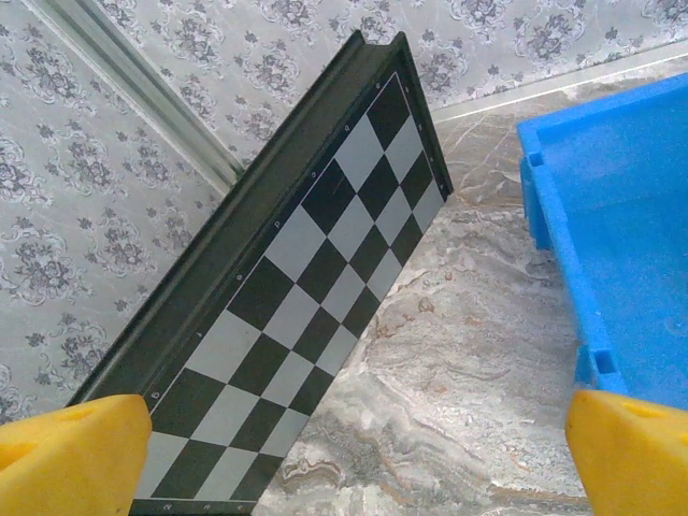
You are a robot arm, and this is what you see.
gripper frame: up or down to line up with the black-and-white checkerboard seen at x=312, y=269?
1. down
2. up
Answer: 1. down
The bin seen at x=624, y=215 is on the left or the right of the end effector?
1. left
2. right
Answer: 2. right
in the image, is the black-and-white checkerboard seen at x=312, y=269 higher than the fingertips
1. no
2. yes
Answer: 2. yes
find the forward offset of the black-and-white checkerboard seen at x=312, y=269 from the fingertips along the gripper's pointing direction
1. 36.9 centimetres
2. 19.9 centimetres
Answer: 2. 19.9 centimetres
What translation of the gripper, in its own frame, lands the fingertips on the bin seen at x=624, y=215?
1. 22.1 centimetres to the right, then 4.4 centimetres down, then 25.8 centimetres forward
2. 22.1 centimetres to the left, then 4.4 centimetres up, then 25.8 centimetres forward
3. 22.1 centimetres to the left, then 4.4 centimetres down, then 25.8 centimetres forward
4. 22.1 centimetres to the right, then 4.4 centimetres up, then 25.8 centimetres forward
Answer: 1. 22.1 centimetres to the right, then 4.4 centimetres down, then 25.8 centimetres forward
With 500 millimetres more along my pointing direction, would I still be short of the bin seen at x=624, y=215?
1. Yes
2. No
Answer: 2. No
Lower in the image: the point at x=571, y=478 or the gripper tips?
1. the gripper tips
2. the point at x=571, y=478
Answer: 2. the point at x=571, y=478
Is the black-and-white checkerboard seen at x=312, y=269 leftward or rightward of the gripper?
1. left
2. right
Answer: 1. left
